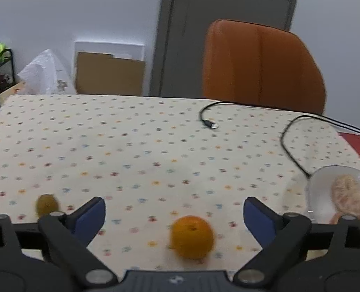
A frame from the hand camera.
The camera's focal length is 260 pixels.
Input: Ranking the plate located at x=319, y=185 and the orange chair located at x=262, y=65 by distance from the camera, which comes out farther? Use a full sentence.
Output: Of the plate located at x=319, y=185 and the orange chair located at x=262, y=65, the one sitting further away is the orange chair.
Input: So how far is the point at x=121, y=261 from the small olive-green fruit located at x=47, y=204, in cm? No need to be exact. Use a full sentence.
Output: The distance from the point at x=121, y=261 to the small olive-green fruit located at x=47, y=204 is 9 cm.
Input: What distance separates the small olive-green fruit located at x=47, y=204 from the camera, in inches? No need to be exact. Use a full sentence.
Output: From where the picture was taken, the small olive-green fruit located at x=47, y=204 is about 9 in away.
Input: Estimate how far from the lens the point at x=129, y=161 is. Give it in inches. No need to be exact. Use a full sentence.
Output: Along the camera's viewing axis, the point at x=129, y=161 is 13 in out.
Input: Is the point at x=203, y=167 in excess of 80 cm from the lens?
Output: No
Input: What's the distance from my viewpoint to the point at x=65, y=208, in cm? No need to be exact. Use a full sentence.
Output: The distance between the lens and the point at x=65, y=208 is 25 cm.
